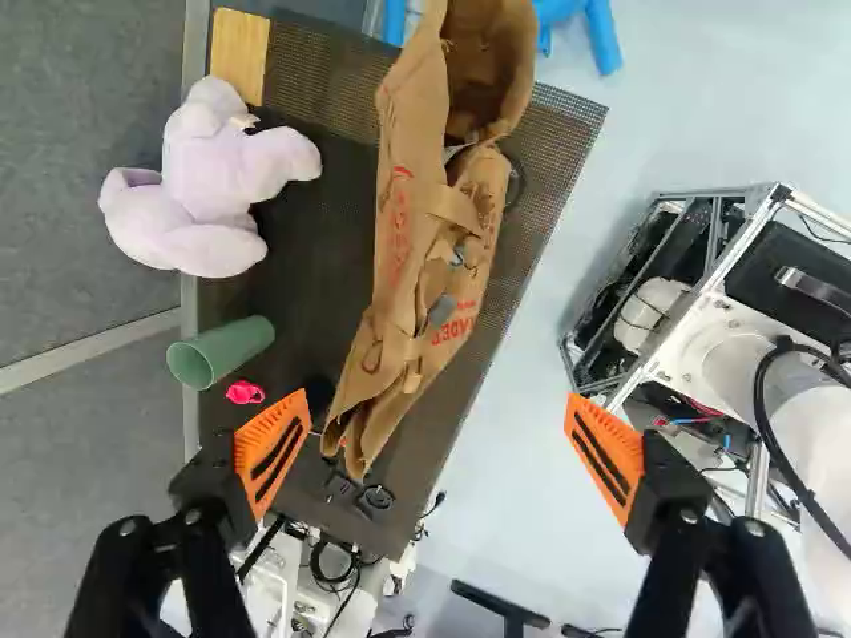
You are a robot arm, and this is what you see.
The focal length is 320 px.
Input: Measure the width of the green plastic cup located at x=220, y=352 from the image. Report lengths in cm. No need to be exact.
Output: roughly 8 cm
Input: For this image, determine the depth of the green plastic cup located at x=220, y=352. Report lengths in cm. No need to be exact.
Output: roughly 52 cm
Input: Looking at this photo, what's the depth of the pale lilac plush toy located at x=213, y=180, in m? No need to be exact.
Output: roughly 0.43 m
